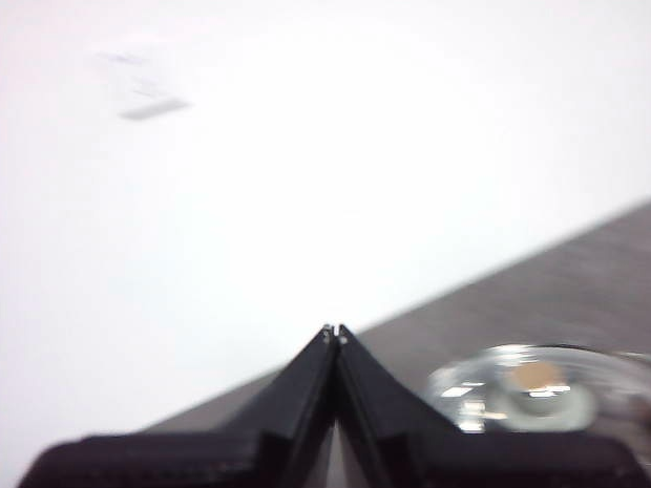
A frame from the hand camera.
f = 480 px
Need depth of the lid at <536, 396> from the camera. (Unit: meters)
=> 0.360
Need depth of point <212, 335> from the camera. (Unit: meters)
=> 0.834
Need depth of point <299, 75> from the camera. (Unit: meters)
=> 0.750
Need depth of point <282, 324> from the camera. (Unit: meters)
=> 0.872
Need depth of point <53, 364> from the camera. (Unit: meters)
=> 0.758
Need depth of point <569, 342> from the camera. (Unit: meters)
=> 0.688
